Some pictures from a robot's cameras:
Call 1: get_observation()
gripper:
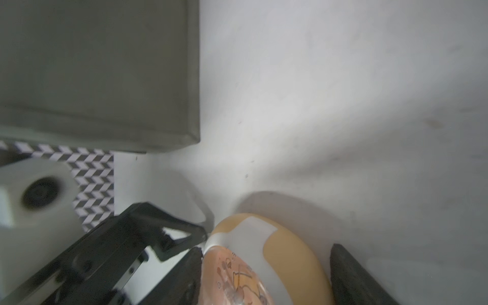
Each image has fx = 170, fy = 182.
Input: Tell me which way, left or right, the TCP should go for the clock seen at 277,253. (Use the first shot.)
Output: right
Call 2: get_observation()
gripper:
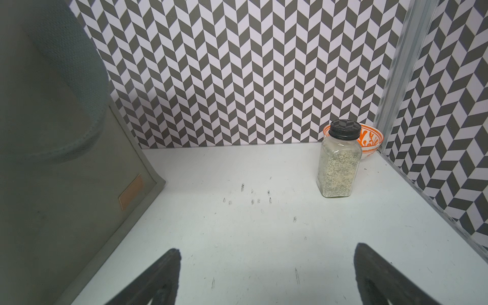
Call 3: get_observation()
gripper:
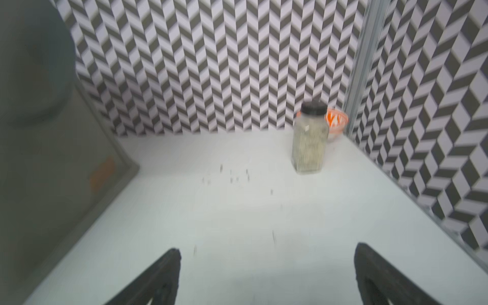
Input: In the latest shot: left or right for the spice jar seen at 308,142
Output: right
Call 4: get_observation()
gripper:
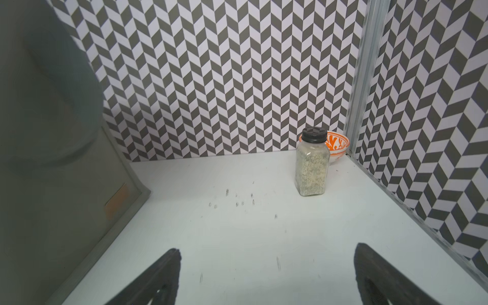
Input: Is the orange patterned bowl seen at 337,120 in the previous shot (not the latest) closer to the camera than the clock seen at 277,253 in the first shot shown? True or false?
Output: false
